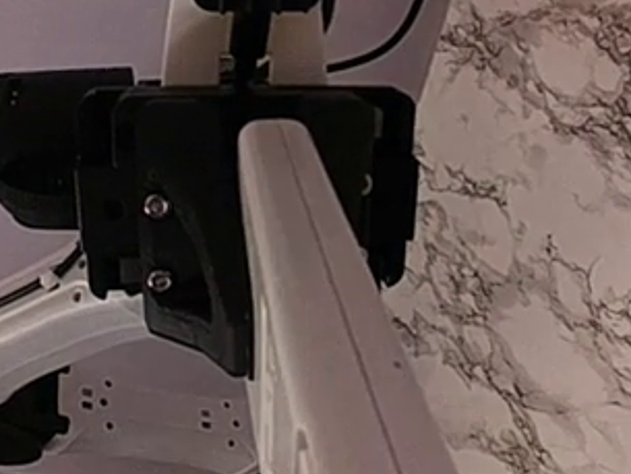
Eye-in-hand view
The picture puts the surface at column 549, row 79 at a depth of 54.8 centimeters.
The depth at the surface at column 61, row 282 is 36.5 centimeters.
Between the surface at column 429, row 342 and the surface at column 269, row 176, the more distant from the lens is the surface at column 429, row 342.
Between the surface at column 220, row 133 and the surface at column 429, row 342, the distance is 51.1 centimeters.
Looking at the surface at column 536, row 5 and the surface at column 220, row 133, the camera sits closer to the surface at column 220, row 133.
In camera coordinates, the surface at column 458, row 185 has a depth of 64.7 centimeters.
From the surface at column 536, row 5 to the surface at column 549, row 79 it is 7.6 centimeters.
